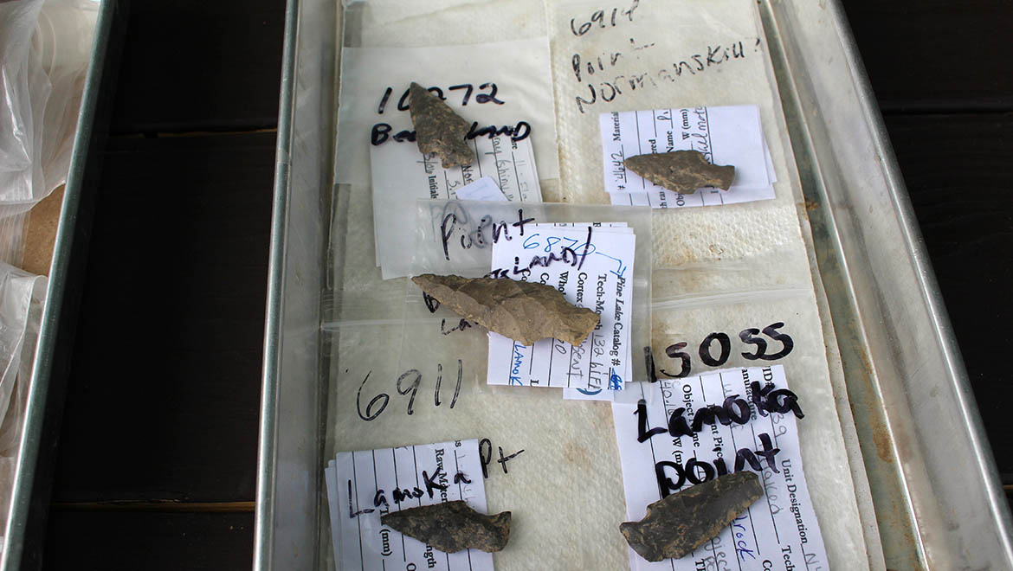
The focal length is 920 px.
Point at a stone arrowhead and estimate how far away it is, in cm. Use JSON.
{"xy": [511, 308], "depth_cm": 32.6}
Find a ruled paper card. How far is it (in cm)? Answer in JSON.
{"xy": [686, 136], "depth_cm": 37.4}
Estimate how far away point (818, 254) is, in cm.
35.3
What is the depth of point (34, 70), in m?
0.369
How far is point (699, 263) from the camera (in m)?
0.351
